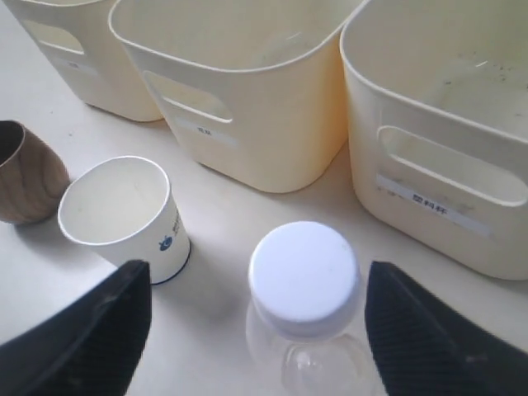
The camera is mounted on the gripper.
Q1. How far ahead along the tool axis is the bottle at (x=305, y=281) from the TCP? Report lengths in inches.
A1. Roughly 0.6 inches

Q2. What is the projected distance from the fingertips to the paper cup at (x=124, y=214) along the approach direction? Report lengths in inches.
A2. Roughly 7.7 inches

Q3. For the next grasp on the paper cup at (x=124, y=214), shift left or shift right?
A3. Left

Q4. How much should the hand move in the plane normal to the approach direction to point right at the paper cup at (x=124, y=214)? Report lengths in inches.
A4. 4.2 inches to the left, then 2.7 inches down

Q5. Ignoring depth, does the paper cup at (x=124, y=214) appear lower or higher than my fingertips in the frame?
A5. Higher

